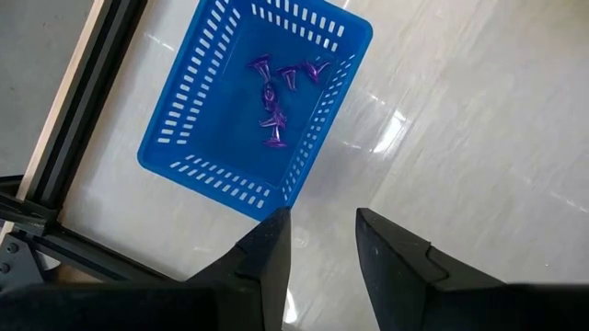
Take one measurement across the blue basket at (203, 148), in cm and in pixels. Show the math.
Actual size ≈ 11.1 cm
Opposite edges: (177, 57), (329, 128)
Size in the image = √((329 - 177)² + (128 - 57)²) = 168 px
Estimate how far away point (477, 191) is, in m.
0.260
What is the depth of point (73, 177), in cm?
26.9
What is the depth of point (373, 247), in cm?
8.6
